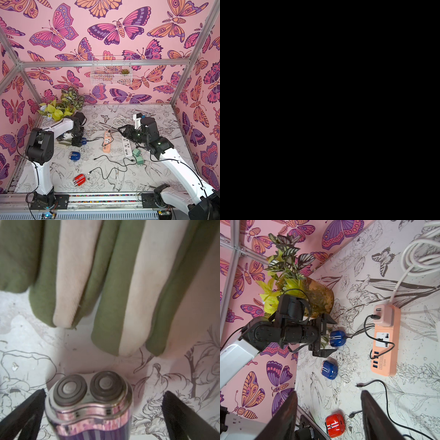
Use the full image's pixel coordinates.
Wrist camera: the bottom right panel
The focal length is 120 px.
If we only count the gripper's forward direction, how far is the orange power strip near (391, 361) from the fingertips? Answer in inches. Ignoring sideways offset, the orange power strip near (391, 361) is ahead of the fingertips along the tool axis by 6.3 in.
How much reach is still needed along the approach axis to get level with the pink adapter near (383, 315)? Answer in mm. The remaining forward travel before the fingers are even with the pink adapter near (383, 315) is 185 mm.
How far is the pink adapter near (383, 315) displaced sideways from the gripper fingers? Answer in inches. For the fingers to line up with the pink adapter near (383, 315), the hand should shift 4.5 in to the right.
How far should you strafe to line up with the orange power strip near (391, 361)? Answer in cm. For the fingers to line up with the orange power strip near (391, 361), the hand should shift 14.2 cm to the right.
